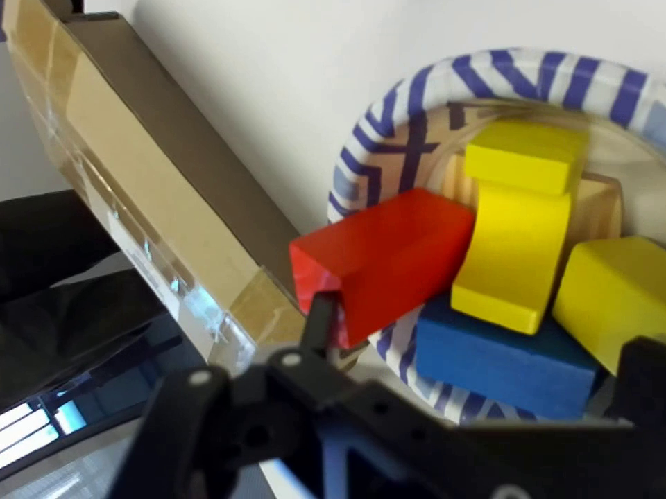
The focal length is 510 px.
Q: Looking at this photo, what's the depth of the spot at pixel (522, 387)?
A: 166 millimeters
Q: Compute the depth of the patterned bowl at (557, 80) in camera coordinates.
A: 116 millimeters
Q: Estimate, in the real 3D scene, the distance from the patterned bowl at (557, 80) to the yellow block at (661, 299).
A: 65 millimeters
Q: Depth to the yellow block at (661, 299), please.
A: 129 millimeters
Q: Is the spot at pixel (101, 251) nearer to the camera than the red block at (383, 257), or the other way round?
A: the red block at (383, 257)
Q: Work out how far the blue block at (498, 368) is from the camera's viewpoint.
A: 169 millimeters
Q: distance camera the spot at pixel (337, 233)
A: 175 millimeters
